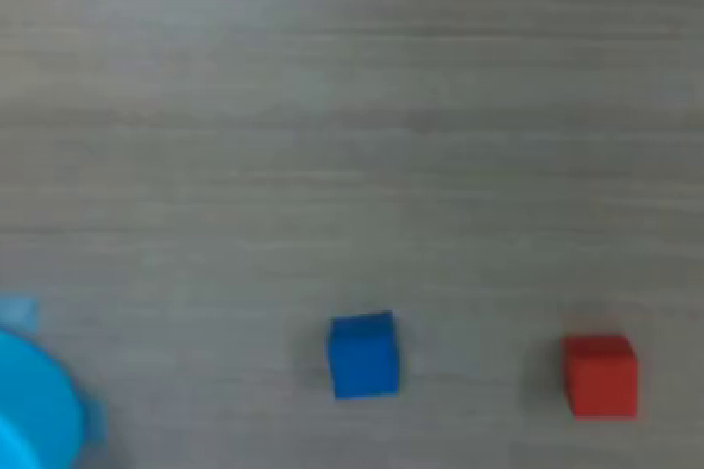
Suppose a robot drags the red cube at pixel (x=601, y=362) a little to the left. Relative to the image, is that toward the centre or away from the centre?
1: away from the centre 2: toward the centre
2
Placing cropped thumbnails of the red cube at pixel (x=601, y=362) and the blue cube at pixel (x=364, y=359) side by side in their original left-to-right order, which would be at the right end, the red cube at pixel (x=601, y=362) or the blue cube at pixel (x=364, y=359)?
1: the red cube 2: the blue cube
1
